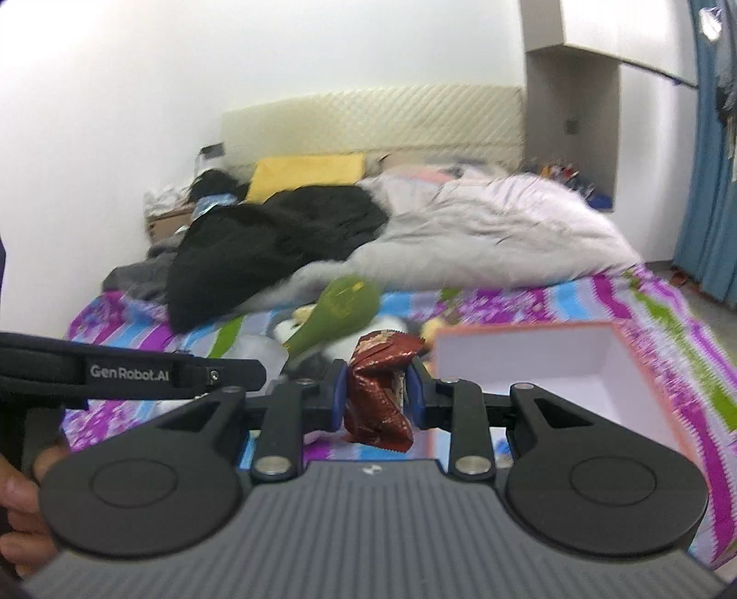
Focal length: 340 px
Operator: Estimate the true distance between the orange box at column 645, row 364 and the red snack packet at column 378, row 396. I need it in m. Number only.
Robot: 0.446
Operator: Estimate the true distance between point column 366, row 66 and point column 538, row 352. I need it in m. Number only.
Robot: 1.878
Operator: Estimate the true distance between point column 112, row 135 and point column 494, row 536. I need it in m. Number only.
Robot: 2.142
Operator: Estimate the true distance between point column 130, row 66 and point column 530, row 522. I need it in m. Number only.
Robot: 2.428
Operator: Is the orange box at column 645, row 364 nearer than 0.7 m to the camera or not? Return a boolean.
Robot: true
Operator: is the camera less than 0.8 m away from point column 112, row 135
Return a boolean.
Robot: false
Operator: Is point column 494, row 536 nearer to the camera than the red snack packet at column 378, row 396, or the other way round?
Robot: point column 494, row 536
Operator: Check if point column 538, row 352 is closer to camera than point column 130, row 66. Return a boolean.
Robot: true
